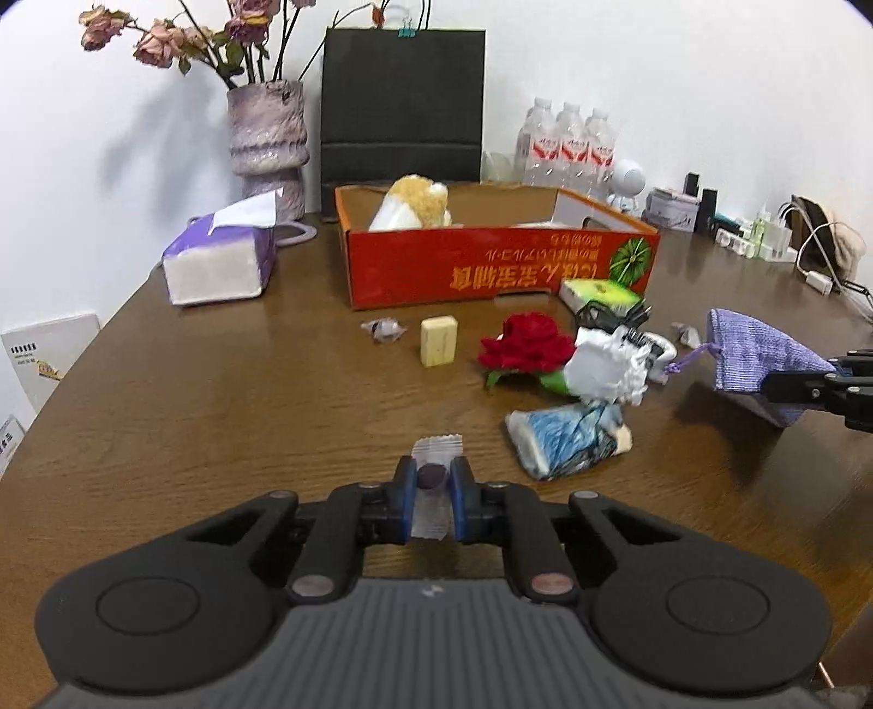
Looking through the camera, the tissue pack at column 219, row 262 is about 33.7 cm away.
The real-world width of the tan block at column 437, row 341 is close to 2.4 cm.
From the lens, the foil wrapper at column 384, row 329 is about 29.8 cm away.
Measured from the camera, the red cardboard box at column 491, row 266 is 35.1 cm away.
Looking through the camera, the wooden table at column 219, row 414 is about 23.2 cm away.
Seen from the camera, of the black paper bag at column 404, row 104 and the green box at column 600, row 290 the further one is the black paper bag.
